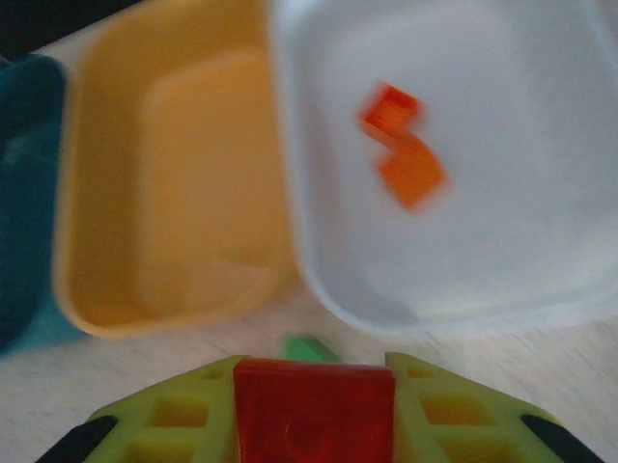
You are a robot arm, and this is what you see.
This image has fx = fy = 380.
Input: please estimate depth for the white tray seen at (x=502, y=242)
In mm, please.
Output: Around 227 mm.
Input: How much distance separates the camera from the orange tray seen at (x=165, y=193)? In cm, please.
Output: Around 30.9 cm.
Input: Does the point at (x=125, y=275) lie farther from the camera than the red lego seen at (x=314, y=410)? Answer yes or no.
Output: Yes.
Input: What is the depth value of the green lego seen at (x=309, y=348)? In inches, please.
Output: Around 8.5 in.
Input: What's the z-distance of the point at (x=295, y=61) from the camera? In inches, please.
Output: Around 10.0 in.
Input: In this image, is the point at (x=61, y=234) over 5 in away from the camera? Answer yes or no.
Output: Yes.
